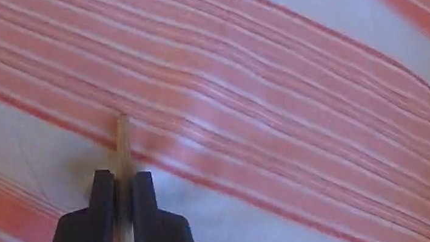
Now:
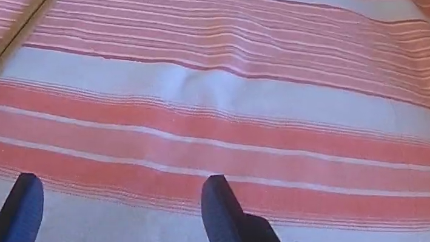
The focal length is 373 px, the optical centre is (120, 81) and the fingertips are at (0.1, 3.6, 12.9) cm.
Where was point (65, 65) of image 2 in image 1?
out of view
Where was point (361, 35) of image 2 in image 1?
[399, 119]
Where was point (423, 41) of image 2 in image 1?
out of view
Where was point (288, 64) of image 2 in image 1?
[263, 166]
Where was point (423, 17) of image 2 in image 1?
out of view
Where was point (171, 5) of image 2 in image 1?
[128, 2]
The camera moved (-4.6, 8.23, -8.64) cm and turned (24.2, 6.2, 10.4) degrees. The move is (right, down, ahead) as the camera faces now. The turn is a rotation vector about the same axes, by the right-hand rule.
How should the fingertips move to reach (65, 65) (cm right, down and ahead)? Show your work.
Match in image 1: out of view, so can't triangulate
Estimated depth ≈ 19.7 cm
Right of the camera = (x − centre x) × depth ÷ focal length = (65 − 120) × 19.7 ÷ 373 = -2.9 cm
Down from the camera = (y − centre y) × depth ÷ focal length = (65 − 81) × 19.7 ÷ 373 = -0.8 cm
Offset = (right, down, depth) − fingertips = (-2.9, -0.8, 19.7) − (0.1, 3.6, 12.9) = (-3.0, -4.4, 6.8) cm
Between the fingers? no
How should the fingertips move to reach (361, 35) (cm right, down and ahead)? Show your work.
Match in image 1: (399, 119)
Lens distortion: large, but it mostly cancels out here
With the camera's turn undone = (399, 119) rotated by (-24.2, -6.2, -10.4) degrees = (383, 232)
Shift in y = 232 − 35 = 197 px
Pixels from centre = 232 − 81 = 151 px
Depth = (focal length × move down − pixels from centre × move ahead) ÷ shift = (373 × 8.23 − 151 × (-8.64)) ÷ 197 = (3069.79 − (-1304.64)) ÷ 197 = 4374.43 ÷ 197 = 22.2 cm
Right of the camera ≈ 17.0 cm
Down from the camera ≈ -3.3 cm
Offset = (right, down, depth) − fingertips = (17.0, -3.3, 22.2) − (0.1, 3.6, 12.9) = (16.9, -6.9, 9.3) cm
Between the fingers? no
